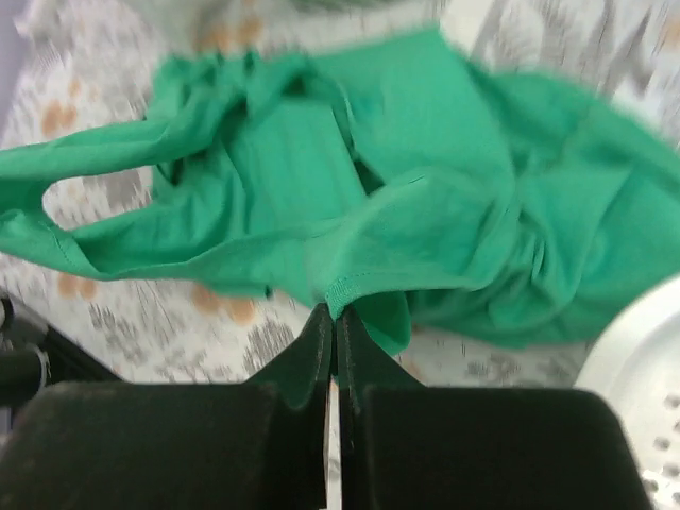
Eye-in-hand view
Identify the one closer to the camera: point column 302, row 271 or point column 480, row 205. Use a full sentence.
Comparing how far point column 302, row 271 and point column 480, row 205 are from the camera, the nearer is point column 480, row 205.

I want to know how far point column 577, row 313 is from the camera. Use a full sentence.
The camera is separated from point column 577, row 313 by 7.6 inches.

Identify whichever of point column 291, row 264 and point column 640, row 369 lies farther from the camera. Use a full sentence.
Of point column 291, row 264 and point column 640, row 369, the camera is farther from point column 291, row 264.

So how far away from us is point column 474, row 16 in this picture? Use a full sentence.
The distance between the lens and point column 474, row 16 is 10.2 inches.

I need to know if point column 662, row 211 is closer than 20 inches to the camera.
yes

If you measured straight from point column 640, row 369 to point column 480, row 205 with a ruler, what would you get? Use a full sentence.
Measured point to point, point column 640, row 369 and point column 480, row 205 are 4.5 inches apart.

